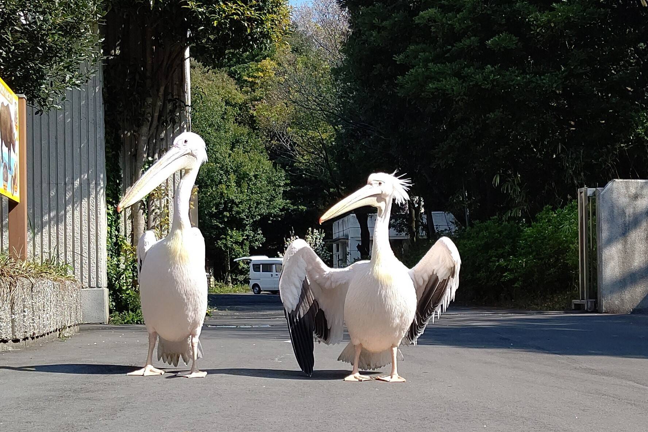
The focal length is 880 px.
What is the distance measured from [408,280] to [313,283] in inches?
33.4

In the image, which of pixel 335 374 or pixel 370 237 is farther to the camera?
pixel 370 237

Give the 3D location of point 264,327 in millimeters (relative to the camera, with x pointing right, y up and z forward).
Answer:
(-1017, -1893, 14934)

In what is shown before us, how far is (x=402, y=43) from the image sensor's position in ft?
82.0

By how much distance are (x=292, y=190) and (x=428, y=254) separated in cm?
4873

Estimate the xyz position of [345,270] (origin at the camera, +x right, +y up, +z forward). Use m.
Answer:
(0.18, -0.47, 7.55)

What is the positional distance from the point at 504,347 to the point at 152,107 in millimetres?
9454

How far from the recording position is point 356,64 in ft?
87.0

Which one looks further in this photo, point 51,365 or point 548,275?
point 548,275

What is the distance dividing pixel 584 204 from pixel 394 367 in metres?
12.0

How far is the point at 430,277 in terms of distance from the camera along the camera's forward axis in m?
7.82

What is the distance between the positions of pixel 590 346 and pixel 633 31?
41.1 feet

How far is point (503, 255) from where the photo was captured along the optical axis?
2269 centimetres

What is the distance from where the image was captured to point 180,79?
18027mm

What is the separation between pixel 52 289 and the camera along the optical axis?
1106cm

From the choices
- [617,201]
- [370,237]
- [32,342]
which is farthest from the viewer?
[370,237]

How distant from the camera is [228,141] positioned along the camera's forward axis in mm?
50357

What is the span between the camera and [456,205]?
28863 mm

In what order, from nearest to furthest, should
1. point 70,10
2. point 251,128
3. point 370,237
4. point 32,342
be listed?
point 32,342, point 70,10, point 370,237, point 251,128

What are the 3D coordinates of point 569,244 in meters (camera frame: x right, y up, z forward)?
(5.58, -0.65, 20.00)

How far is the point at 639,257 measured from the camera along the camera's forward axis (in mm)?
17729

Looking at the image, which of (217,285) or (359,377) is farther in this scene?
(217,285)

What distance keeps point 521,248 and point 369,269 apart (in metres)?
15.1
